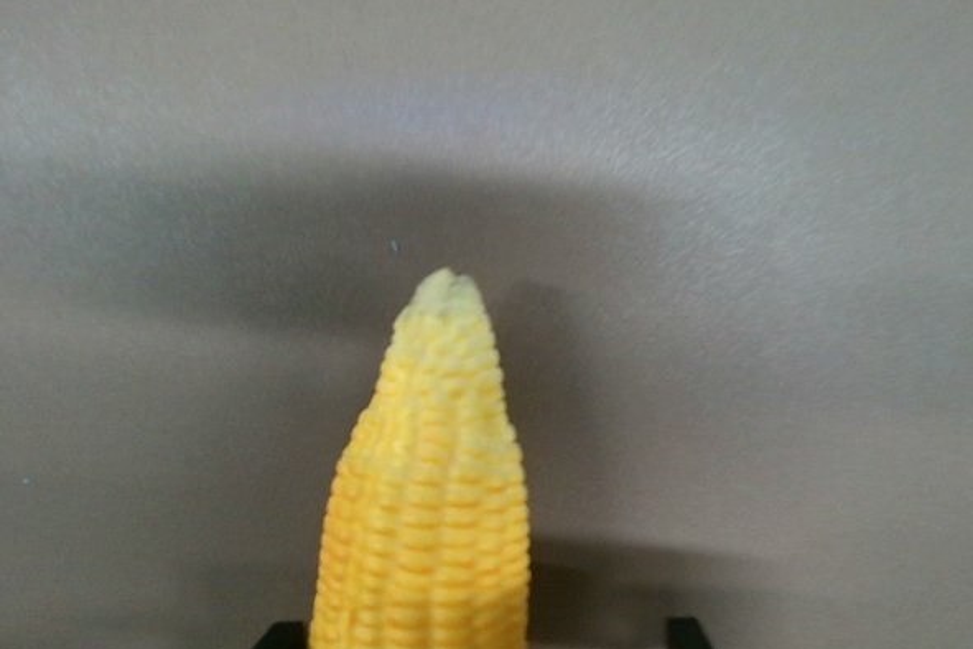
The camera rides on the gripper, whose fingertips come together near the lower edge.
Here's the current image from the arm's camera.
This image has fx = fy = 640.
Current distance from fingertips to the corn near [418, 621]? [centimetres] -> Approximately 5.3 centimetres
